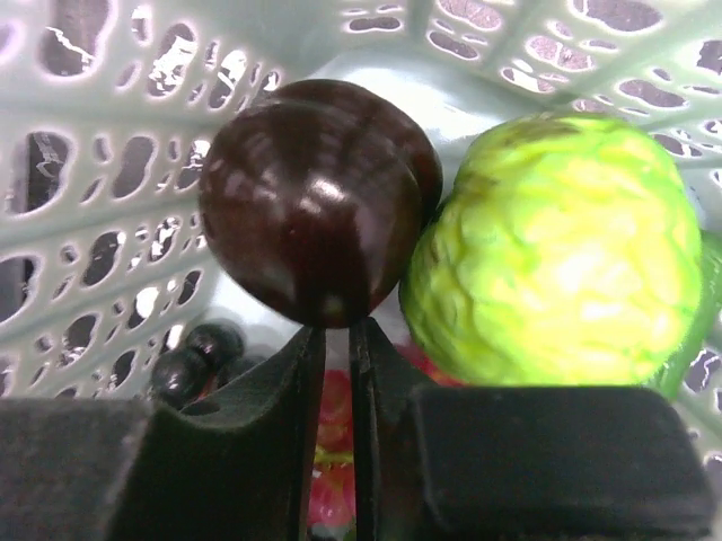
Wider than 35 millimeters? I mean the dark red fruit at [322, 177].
Yes.
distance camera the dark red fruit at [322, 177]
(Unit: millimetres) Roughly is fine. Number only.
93
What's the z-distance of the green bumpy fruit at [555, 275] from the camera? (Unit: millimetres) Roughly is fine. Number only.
86
